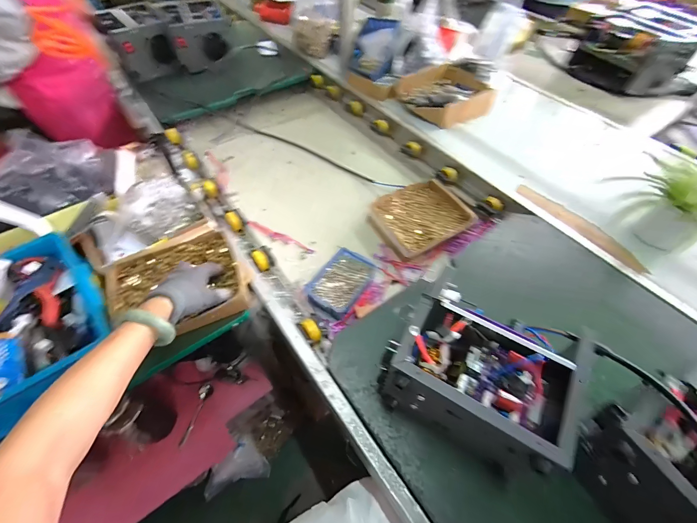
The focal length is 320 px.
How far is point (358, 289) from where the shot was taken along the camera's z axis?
2.206ft

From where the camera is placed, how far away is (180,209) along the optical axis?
0.66 m

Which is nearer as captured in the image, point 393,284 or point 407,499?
point 407,499

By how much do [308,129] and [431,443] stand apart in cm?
95.2

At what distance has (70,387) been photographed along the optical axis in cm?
33.2

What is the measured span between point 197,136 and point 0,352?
801 mm

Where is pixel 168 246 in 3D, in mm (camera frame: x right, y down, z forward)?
(-348, -30, 615)

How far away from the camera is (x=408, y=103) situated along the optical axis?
100.1cm

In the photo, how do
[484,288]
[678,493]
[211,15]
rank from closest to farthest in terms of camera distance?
[678,493], [484,288], [211,15]

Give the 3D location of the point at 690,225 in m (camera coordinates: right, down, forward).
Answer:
(0.670, -0.071, 0.621)

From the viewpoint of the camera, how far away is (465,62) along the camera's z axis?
3.641ft

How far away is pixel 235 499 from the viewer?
1.04 metres

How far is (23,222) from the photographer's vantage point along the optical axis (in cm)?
59.2

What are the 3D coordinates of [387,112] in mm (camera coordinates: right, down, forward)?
(125, -477, 1019)

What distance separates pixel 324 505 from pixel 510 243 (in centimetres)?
62.3

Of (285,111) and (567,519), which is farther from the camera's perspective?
(285,111)

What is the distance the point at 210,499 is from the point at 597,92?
1868mm

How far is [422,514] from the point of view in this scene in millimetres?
426

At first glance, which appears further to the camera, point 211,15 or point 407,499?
point 211,15

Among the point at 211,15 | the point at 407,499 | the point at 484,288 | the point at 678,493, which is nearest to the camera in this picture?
the point at 678,493

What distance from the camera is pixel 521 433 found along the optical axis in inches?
13.68

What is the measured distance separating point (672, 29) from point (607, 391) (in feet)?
4.10

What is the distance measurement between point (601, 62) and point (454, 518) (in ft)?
4.97
